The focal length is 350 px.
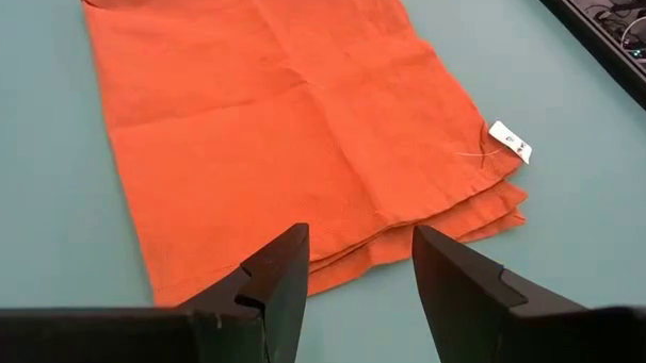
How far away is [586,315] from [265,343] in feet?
0.160

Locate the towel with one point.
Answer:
[283,115]

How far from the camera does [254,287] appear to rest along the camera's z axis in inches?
2.57

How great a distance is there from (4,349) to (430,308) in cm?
8.4

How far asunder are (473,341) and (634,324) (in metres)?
0.038

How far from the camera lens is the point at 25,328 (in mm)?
35

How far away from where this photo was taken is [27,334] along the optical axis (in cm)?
3.5

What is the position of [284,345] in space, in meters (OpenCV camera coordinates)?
(-0.008, 0.036, 0.075)

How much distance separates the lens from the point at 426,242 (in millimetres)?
91

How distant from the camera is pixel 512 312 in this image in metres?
0.057

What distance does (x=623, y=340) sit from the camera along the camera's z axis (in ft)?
0.124

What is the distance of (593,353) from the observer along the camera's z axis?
42 millimetres

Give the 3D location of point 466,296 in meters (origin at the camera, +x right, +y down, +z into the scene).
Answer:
(0.030, 0.024, 0.072)

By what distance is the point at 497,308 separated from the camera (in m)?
0.061
